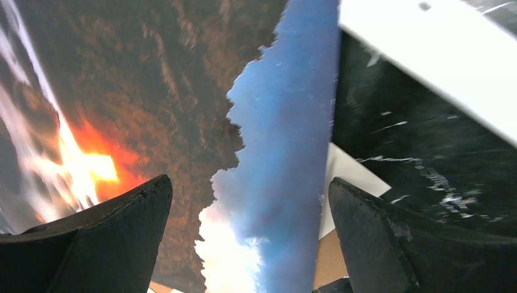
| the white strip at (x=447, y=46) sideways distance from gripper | 6.6 centimeters right |
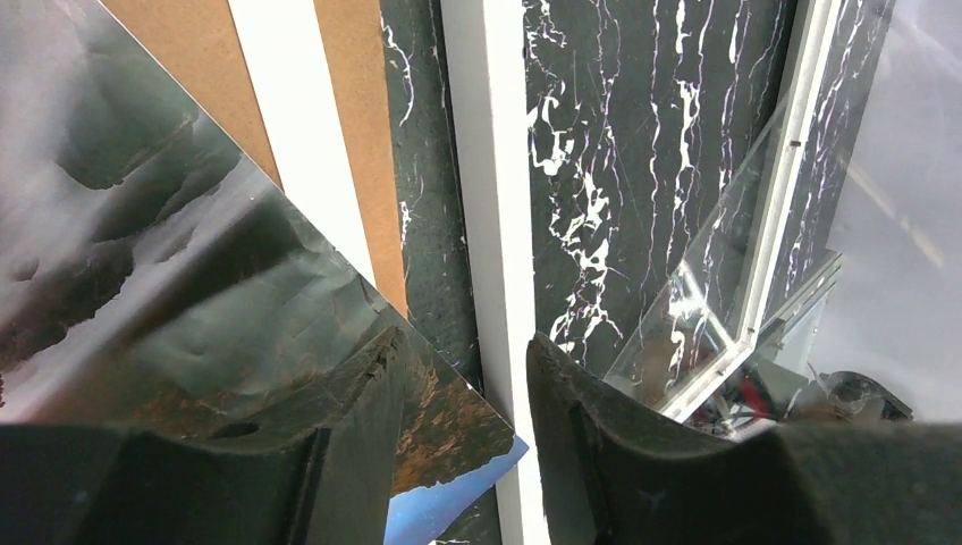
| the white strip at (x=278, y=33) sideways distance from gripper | 5.7 centimeters left |
